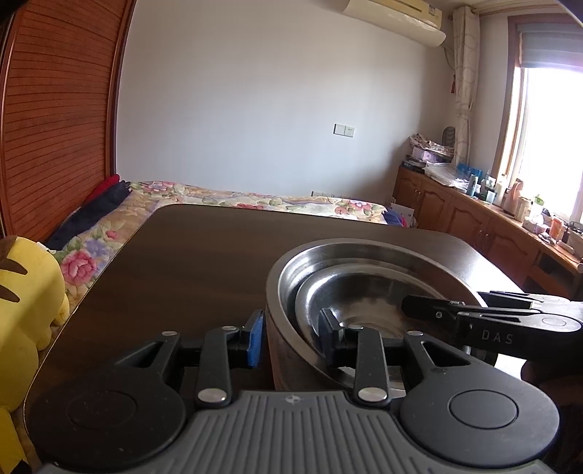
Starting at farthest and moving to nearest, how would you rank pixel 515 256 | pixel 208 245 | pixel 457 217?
pixel 457 217 → pixel 515 256 → pixel 208 245

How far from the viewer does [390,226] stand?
0.550 metres

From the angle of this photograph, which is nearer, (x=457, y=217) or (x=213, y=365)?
(x=213, y=365)

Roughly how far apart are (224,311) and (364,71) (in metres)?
2.263

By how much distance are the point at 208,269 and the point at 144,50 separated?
2.230m

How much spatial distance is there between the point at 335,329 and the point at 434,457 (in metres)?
0.073

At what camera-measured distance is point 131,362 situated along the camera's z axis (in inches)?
2.84

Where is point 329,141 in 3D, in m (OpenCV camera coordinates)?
(0.279, -0.915, 2.068)

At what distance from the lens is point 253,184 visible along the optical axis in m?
2.149

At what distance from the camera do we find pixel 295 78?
1.782 meters

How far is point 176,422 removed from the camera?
0.048 m

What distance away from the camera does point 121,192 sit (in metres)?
1.012

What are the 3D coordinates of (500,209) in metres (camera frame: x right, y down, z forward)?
(1.321, -0.287, 1.373)

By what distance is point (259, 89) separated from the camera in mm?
1787

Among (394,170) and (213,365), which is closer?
(213,365)

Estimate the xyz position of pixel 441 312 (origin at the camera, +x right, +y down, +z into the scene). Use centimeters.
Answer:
(10.1, 4.0, 16.7)

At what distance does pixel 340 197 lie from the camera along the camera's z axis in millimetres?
2313

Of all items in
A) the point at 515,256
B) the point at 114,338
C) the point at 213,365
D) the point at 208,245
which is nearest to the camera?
the point at 213,365

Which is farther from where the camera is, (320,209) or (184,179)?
(184,179)

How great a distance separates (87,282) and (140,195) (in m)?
0.660

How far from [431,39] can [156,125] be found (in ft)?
7.907

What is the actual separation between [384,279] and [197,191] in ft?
4.353

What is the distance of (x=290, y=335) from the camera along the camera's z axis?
5.04 inches
